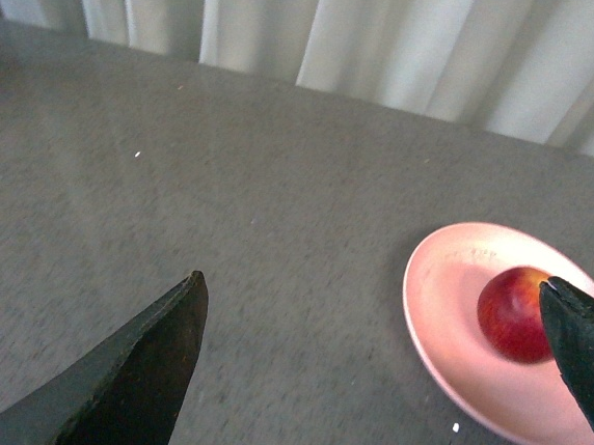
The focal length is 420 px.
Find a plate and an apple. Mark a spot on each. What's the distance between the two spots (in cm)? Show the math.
Plate: at (434, 278), depth ≈ 41.9 cm
Apple: at (509, 302), depth ≈ 34.5 cm
Gap across the image ≈ 4.5 cm
Depth gap = 41.9 - 34.5 = 7.4 cm
Straight-line distance = √(gap across the image² + depth gap²) = √(4.5² + 7.4²) = 8.7 cm
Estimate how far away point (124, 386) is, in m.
0.068
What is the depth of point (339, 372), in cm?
33.7
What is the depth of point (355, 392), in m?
0.328
